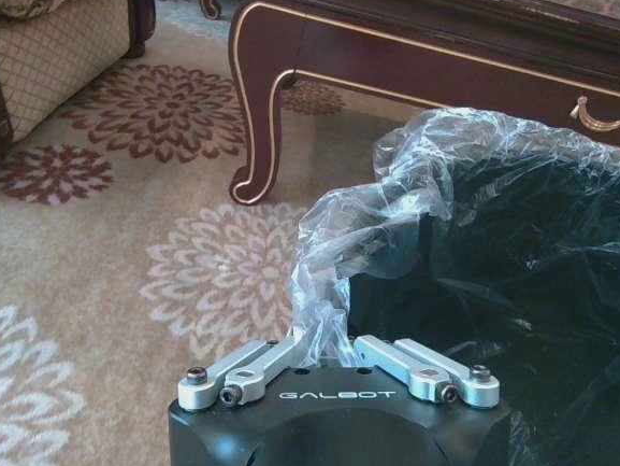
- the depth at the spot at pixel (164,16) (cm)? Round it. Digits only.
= 172
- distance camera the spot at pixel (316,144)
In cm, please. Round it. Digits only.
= 119
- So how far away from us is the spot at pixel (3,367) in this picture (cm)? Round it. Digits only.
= 55
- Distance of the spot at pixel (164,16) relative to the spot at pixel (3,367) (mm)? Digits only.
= 1599
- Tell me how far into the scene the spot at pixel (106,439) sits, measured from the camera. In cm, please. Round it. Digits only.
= 51
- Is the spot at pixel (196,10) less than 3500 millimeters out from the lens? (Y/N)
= Y
